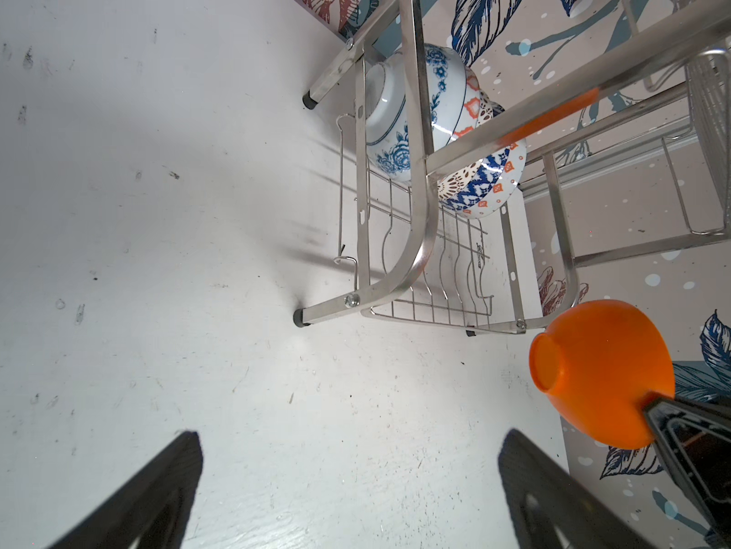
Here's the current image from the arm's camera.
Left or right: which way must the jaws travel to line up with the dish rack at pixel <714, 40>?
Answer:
Going by the photo, right.
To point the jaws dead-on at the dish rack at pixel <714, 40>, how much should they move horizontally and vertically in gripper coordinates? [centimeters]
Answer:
To center the dish rack at pixel <714, 40> on the tool axis, the gripper moves 14.5 centimeters to the right and 10.8 centimeters up.
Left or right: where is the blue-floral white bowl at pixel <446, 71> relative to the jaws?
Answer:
The answer is right.
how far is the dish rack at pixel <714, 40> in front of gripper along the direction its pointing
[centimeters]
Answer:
Approx. 8.1 centimeters.
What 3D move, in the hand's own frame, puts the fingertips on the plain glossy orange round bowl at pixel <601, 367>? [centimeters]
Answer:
The gripper should go 18.8 centimeters to the right, 7.5 centimeters down and 10.8 centimeters forward.
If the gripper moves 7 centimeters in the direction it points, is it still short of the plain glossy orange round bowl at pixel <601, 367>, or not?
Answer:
yes
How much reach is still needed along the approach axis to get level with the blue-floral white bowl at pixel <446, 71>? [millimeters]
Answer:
232 millimeters in the pointing direction.
